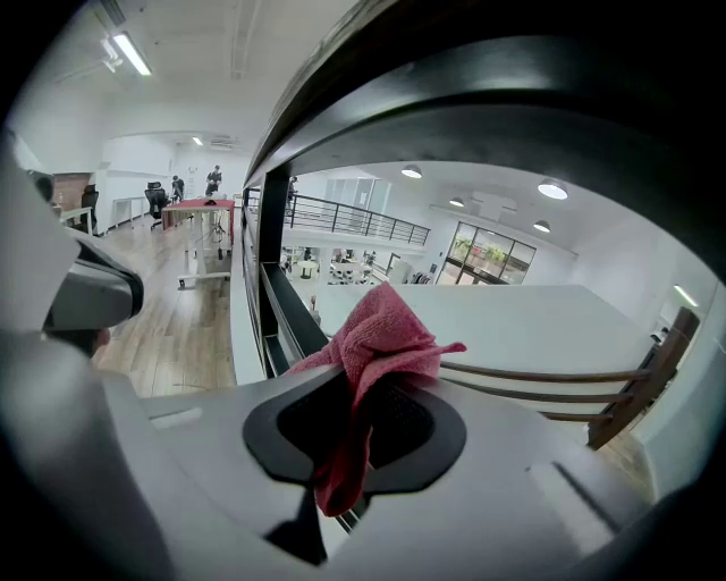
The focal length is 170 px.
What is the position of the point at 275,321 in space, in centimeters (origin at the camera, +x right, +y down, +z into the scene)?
(-17.6, 7.6, 31.6)

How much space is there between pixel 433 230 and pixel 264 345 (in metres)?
7.466

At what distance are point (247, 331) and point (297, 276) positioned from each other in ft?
22.321

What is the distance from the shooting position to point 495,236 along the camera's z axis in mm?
5070

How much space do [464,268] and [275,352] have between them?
7125 millimetres

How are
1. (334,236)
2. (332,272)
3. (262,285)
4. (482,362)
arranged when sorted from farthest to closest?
(332,272) → (334,236) → (482,362) → (262,285)

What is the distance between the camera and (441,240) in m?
6.485

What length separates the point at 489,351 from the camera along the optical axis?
1074 millimetres

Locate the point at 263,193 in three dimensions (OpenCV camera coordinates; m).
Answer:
(-0.144, -0.132, 0.211)

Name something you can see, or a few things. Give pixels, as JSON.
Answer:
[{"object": "pink cloth", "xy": [374, 334]}]

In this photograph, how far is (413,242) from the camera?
265.55 inches

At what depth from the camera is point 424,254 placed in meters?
7.051

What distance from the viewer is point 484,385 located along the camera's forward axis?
106.5 cm

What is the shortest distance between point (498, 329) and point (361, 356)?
1.398 m

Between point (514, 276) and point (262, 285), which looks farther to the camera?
point (514, 276)

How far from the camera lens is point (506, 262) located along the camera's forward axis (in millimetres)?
4846

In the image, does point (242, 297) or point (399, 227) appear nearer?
point (242, 297)

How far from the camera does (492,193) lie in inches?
149.45
